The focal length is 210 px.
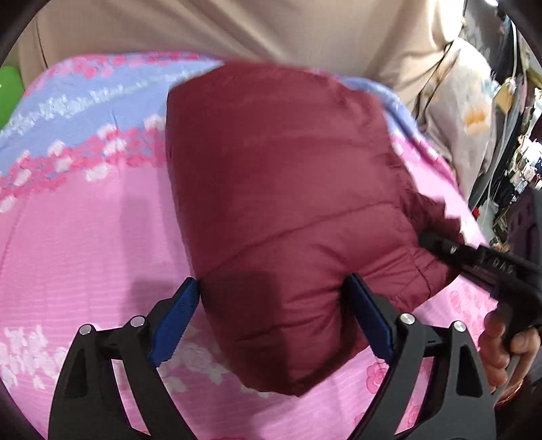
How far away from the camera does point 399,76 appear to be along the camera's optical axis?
0.422m

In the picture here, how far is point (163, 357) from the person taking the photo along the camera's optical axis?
61 mm

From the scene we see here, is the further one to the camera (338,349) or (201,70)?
(201,70)

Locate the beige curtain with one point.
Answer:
[236, 24]

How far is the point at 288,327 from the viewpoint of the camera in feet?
0.286

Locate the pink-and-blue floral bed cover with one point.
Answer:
(84,237)

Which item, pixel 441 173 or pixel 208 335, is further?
pixel 441 173

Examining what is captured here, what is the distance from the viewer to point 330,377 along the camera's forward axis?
0.395 ft

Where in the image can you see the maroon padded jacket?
(288,189)

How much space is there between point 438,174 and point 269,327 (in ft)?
2.019

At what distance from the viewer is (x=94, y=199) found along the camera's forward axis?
0.540 feet

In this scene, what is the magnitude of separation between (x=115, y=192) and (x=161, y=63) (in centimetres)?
38.0

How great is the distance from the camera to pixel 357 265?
0.111m

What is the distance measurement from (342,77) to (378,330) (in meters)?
0.677

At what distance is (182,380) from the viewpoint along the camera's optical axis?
0.334 ft

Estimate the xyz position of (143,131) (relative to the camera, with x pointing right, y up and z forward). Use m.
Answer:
(-0.179, 0.126, 0.235)

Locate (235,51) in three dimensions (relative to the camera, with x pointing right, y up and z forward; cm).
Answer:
(-8.5, 41.5, 38.0)

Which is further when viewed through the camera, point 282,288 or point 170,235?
point 170,235

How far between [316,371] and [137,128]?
33.8 cm

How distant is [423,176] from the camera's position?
0.399 meters
